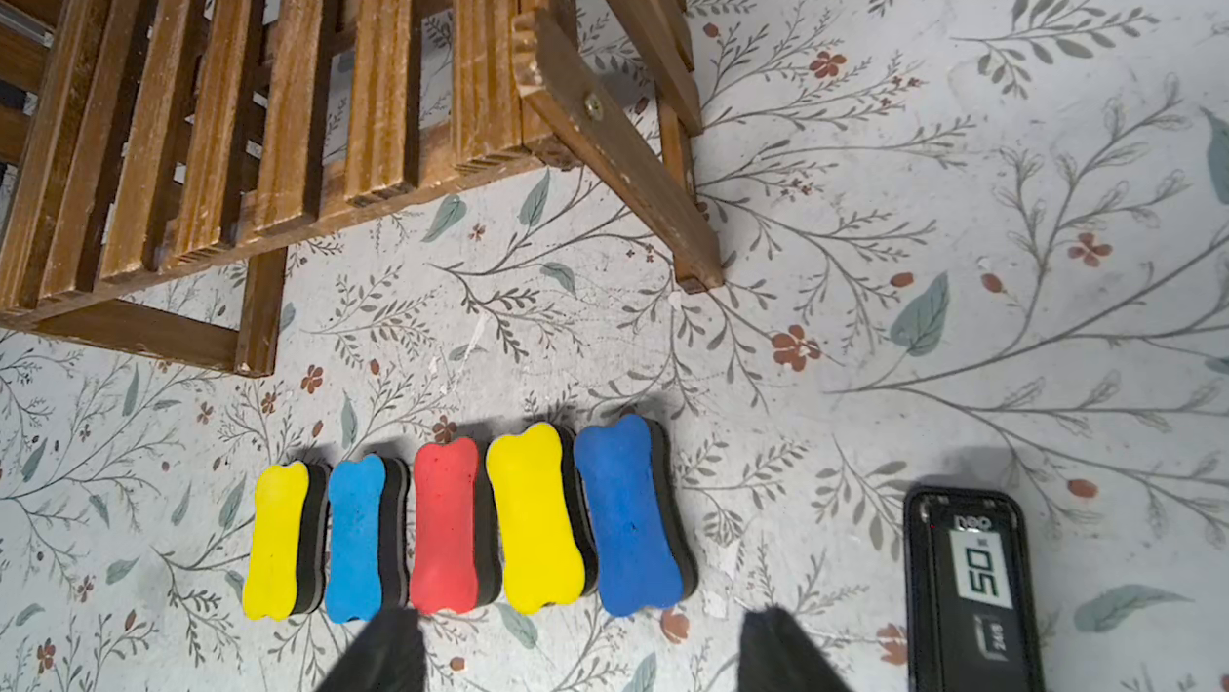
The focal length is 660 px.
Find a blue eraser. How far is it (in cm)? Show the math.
Location: (651, 577)
Edges: (591, 522), (675, 506)
Apparent span = √((675 - 591)² + (522 - 506)²) = 86 px
Real span ≈ 3.5 cm
Depth = focal length · real span / apparent span = 660 · 3.5 / 86 = 26.9 cm
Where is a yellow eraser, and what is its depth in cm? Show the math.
Location: (534, 487)
Edges: (499, 523), (580, 511)
Apparent span = √((580 - 499)² + (523 - 511)²) = 82 px
Real span ≈ 3.8 cm
Depth = focal length · real span / apparent span = 660 · 3.8 / 82 = 30.6 cm
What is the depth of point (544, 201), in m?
0.363
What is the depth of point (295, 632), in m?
0.350
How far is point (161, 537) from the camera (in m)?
0.416
